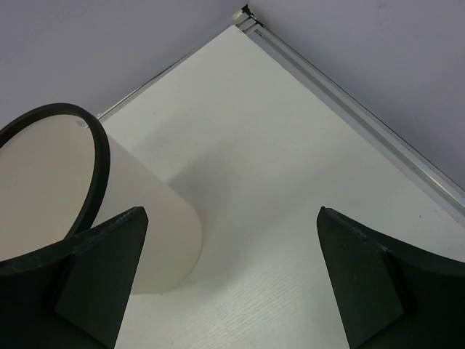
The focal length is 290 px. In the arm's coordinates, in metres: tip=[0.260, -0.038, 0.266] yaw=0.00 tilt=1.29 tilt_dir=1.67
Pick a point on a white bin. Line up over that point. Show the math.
White bin: pixel (54, 163)
Going straight down, the gripper lands at: (297, 268)
Offset right in the image ≈ -0.254 m
Offset up in the image ≈ 0.109 m
Image right, in the arm's axes = (cos(yaw), sin(yaw)) = (cos(0.00), sin(0.00)) = (1.000, 0.000)
Image up, in the arm's axes = (-sin(yaw), cos(yaw)) = (0.000, 1.000)
Move = offset right × image right + offset up × image up = -0.254 × (1.000, 0.000) + 0.109 × (0.000, 1.000) = (-0.254, 0.109) m
Goal = tip + move = (0.260, -0.038) + (-0.254, 0.109) = (0.006, 0.071) m
Distance to move = √((-0.254)² + 0.109²) = 0.276 m
Already lined up (within 0.02 m)? 0.276 ≥ 0.02, so no
